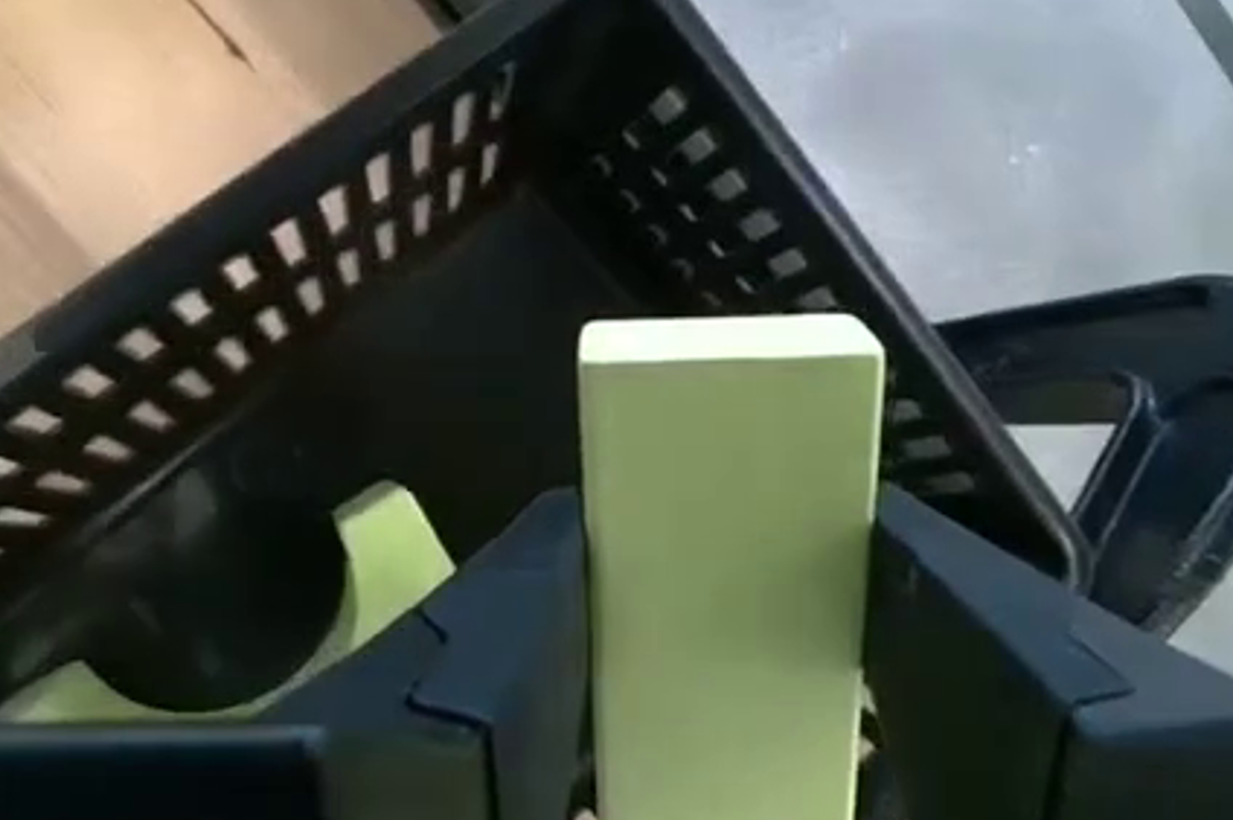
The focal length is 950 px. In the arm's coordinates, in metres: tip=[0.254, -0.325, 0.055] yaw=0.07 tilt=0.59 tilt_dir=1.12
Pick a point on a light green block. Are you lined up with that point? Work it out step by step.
Light green block: at (728, 405)
Where the gripper would land: (725, 528)
Offset right in the picture ≈ -0.008 m
Offset up in the picture ≈ 0.013 m
Picture right, in the arm's axes = (cos(yaw), sin(yaw)) = (cos(0.07), sin(0.07)) = (0.998, 0.070)
Picture up, in the arm's axes = (-sin(yaw), cos(yaw)) = (-0.070, 0.998)
Move = offset right × picture right + offset up × picture up = -0.008 × (0.998, 0.070) + 0.013 × (-0.070, 0.998) = (-0.009, 0.012) m
Goal = tip + move = (0.254, -0.325) + (-0.009, 0.012) = (0.245, -0.313) m
Distance to move = √((-0.009)² + 0.012²) = 0.015 m
Lined up (within 0.02 m)? 0.015 < 0.02, so yes
